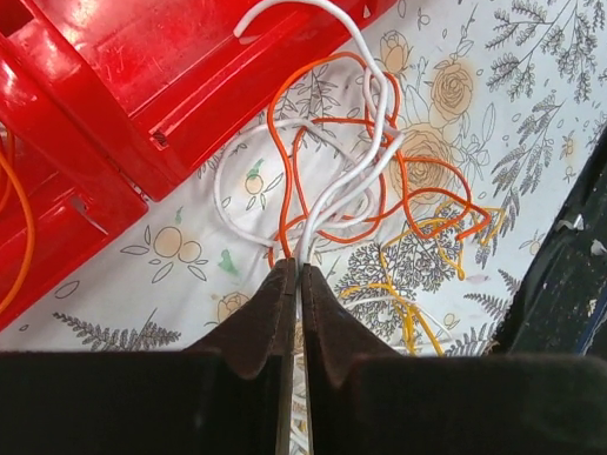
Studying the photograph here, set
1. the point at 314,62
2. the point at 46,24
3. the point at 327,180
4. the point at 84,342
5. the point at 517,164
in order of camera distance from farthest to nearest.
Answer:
the point at 517,164 > the point at 327,180 > the point at 84,342 > the point at 314,62 > the point at 46,24

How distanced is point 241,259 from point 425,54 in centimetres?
13.2

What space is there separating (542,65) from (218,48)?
0.610 feet

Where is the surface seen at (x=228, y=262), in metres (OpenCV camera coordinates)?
(-0.032, 0.015, 0.200)

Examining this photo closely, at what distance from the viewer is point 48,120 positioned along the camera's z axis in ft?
0.318

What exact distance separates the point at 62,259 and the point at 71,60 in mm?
68

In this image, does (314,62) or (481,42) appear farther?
(481,42)

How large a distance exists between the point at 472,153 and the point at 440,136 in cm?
2.4

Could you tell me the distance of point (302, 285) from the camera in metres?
0.121

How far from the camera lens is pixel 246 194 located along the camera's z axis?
0.648 feet

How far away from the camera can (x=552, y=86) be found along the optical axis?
261 millimetres

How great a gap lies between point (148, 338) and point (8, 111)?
12.2 cm

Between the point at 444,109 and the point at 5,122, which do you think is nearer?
the point at 5,122

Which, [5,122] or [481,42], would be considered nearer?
[5,122]

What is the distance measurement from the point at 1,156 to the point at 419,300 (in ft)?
0.657

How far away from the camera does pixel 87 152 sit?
111 mm

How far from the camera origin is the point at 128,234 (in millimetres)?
180

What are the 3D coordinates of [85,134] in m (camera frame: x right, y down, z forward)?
(-0.051, -0.022, 0.107)

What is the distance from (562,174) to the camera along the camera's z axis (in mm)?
278

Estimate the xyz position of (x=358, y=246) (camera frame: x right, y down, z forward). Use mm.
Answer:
(27, 9, 226)

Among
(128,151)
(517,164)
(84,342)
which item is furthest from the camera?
(517,164)

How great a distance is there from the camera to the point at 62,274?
142 mm

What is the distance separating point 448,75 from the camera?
22.9cm
